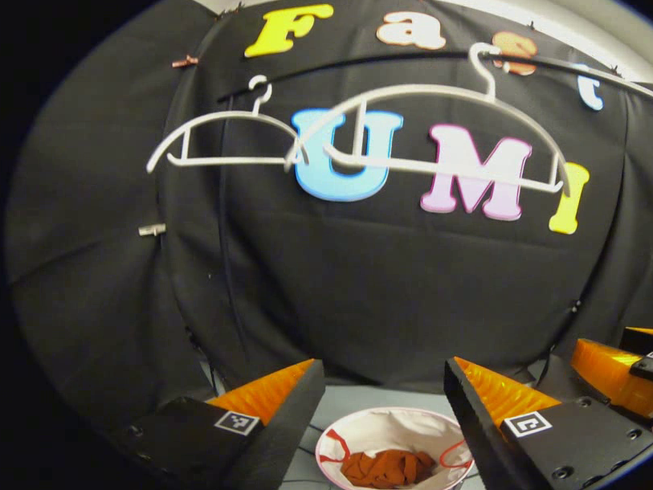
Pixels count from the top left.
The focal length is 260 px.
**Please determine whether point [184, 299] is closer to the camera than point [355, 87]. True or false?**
False

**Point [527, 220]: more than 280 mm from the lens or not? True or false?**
True

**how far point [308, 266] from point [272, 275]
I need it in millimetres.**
Approximately 147 mm

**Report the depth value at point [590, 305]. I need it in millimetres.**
Approximately 670 mm

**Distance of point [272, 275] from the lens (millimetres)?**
Approximately 906 mm

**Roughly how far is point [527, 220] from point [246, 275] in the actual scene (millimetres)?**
Approximately 1030 mm

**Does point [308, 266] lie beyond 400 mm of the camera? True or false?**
True

